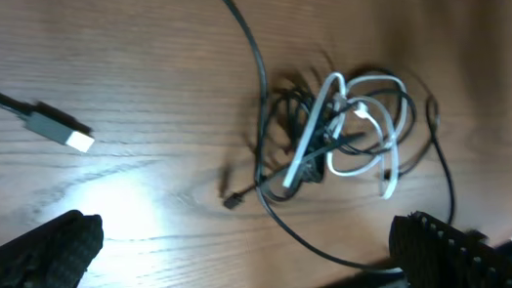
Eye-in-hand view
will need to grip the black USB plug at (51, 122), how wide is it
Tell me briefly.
The black USB plug at (51, 122): about 19 mm.
